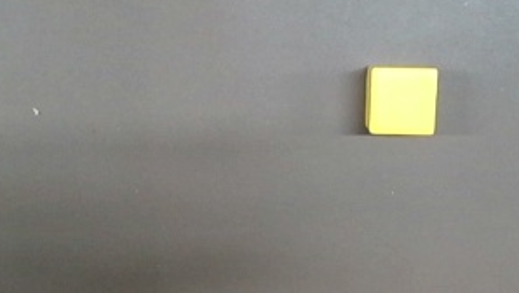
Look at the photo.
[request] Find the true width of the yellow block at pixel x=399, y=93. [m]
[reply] 0.053 m
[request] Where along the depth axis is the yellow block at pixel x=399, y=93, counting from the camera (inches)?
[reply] 20.1 in
